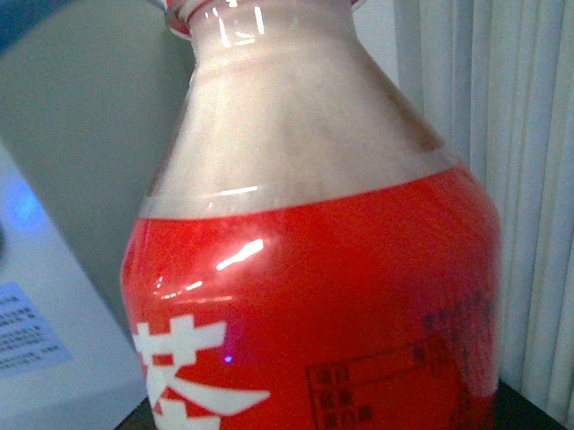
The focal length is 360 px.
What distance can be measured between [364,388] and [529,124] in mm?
466

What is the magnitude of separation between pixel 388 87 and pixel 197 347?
0.064 m

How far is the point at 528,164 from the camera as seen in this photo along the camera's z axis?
0.441 m

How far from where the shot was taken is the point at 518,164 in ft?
1.508

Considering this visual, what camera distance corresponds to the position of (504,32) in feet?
1.329

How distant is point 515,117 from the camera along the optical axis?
0.430 m

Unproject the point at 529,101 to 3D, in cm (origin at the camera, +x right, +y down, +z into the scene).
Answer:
(27.2, -13.2, 39.6)

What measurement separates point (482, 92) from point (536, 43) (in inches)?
4.17

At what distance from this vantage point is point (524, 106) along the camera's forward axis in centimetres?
41.2

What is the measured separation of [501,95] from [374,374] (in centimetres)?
49.0

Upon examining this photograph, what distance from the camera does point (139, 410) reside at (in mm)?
76

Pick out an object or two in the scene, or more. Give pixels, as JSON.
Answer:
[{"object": "drink", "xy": [314, 296]}]

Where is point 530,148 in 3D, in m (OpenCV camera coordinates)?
(0.293, -0.086, 0.426)

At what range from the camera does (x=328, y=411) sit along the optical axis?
2.24 inches

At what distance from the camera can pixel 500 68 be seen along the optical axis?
0.424 meters
